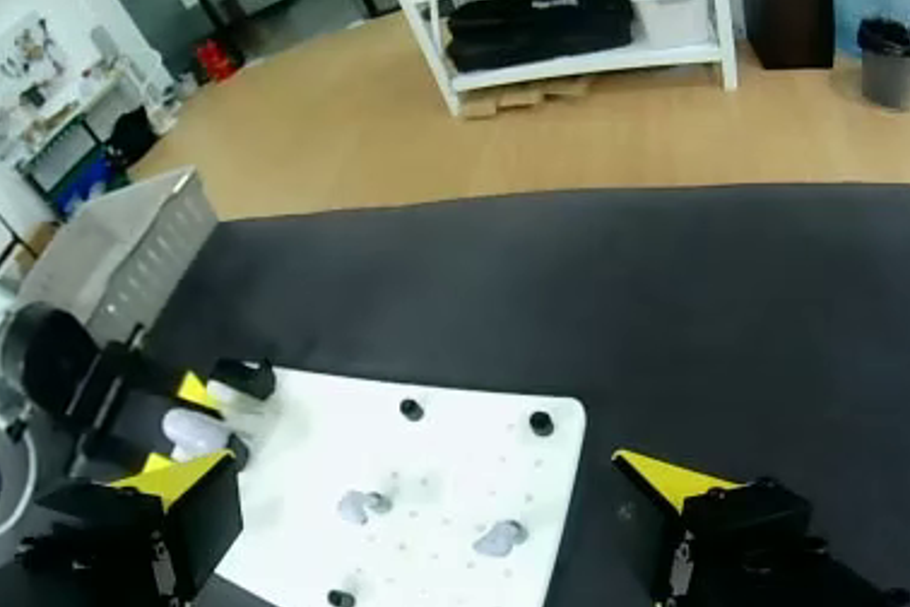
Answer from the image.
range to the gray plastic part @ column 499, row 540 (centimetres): 20.4
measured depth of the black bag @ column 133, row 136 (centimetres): 373.1
